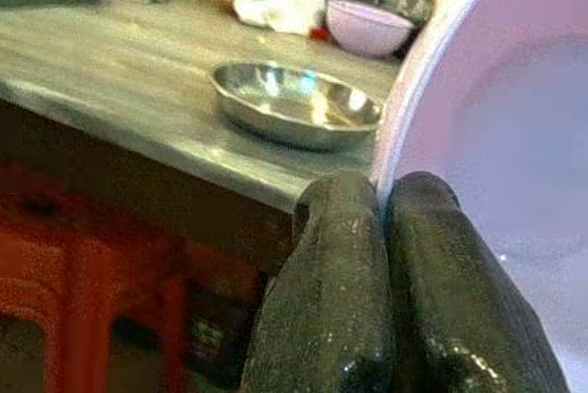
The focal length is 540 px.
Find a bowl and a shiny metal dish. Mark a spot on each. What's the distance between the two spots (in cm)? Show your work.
Bowl: pixel (369, 32), depth ≈ 80.2 cm
Shiny metal dish: pixel (305, 109), depth ≈ 49.0 cm
Gap across the image ≈ 17.1 cm
Depth gap = 80.2 - 49.0 = 31.2 cm
Straight-line distance = sqrt(gap across the image^2 + depth gap^2) = sqrt(17.1^2 + 31.2^2) = 35.6 cm
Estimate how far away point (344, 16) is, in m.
0.807
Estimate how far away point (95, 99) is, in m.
0.412
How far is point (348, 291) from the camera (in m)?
0.062
